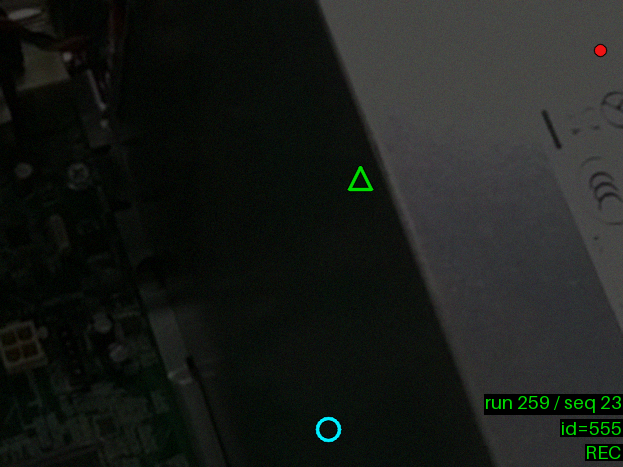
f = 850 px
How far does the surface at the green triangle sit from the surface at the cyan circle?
5.3 cm
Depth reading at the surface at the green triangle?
Its depth is about 10.0 cm.
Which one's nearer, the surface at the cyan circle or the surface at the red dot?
The closer one is the surface at the red dot.
